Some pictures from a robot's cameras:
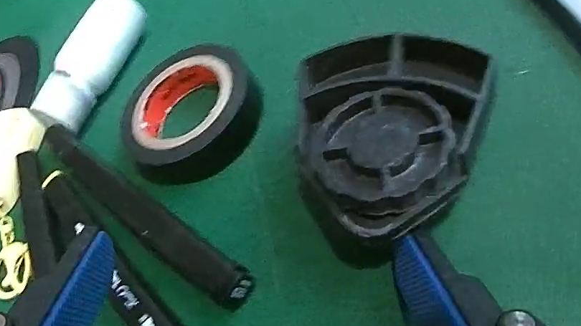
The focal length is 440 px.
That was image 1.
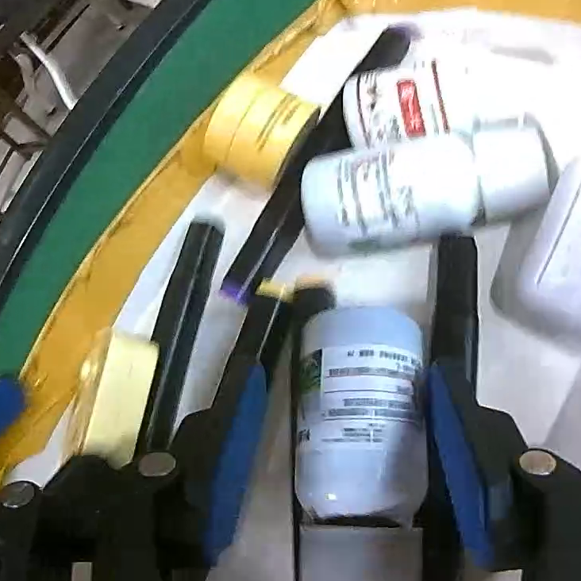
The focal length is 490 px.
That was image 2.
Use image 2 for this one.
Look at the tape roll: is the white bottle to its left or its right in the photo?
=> right
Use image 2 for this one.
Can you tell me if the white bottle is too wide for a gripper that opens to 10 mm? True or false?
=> True
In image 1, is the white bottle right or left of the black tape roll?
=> left
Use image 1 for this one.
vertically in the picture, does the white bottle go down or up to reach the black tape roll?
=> down
